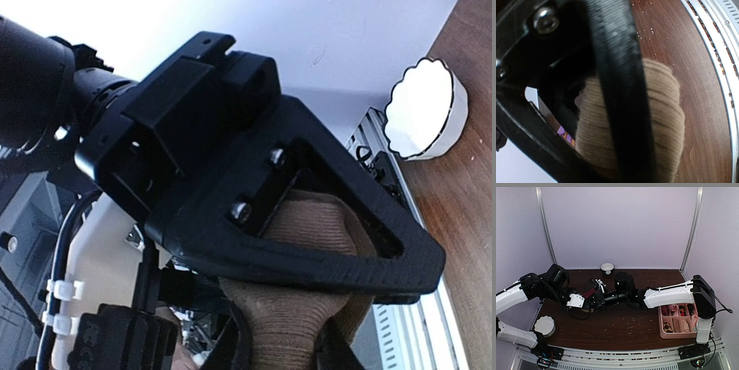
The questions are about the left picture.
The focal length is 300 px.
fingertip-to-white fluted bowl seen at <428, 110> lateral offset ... 7.8 in to the right
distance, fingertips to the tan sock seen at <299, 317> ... 0.9 in
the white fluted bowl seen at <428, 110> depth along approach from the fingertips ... 11.4 in
